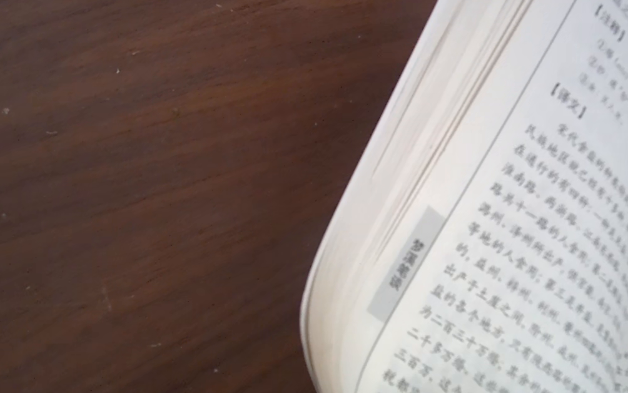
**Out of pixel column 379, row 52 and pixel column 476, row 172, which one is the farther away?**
Pixel column 379, row 52.

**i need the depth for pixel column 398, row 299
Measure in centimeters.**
10.7 cm.

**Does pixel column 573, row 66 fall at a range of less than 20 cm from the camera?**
Yes.

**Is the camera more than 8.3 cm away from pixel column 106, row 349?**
Yes.

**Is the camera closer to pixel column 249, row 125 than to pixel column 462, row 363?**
No.

